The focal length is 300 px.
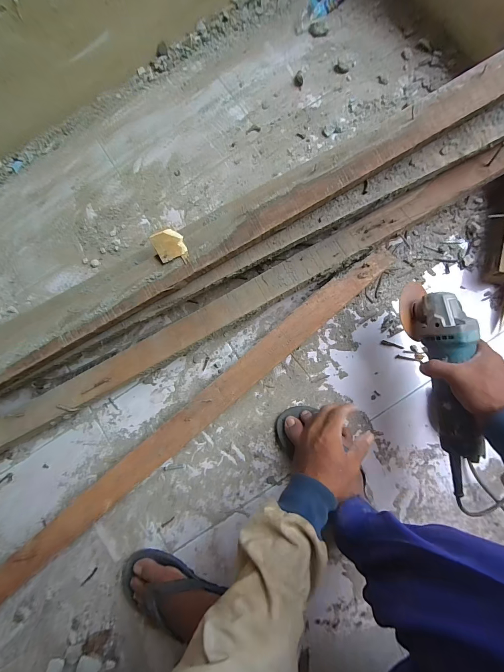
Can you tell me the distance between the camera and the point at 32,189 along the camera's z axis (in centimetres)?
66.3

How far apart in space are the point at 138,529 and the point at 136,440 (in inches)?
6.25

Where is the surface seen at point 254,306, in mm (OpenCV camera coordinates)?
(4, -51, 533)

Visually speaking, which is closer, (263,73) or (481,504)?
(481,504)

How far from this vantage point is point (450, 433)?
17.34 inches

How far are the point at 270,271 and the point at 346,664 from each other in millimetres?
641

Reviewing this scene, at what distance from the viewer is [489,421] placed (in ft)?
1.261

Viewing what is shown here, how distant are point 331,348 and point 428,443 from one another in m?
0.239

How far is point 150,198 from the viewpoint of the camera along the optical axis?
2.094 feet

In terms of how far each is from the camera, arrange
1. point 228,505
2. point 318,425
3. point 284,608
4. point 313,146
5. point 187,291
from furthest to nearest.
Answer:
point 313,146 → point 228,505 → point 187,291 → point 318,425 → point 284,608

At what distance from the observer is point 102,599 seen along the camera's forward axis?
1.788 feet

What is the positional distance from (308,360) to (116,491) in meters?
0.420

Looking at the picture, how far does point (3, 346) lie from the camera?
477 mm

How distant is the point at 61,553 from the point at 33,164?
797 millimetres

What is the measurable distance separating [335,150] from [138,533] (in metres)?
0.728

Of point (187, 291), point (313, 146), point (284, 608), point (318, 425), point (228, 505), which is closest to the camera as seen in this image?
point (284, 608)

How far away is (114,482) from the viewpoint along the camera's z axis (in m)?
0.536

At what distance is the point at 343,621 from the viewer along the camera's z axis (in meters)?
0.522

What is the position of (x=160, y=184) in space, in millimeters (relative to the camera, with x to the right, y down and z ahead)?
(-196, -323, 641)

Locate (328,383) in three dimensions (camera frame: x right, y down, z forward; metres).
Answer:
(0.145, 0.090, 0.575)

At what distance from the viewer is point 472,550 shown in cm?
25.2

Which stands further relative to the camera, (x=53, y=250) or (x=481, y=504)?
(x=53, y=250)

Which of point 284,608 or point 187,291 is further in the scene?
point 187,291
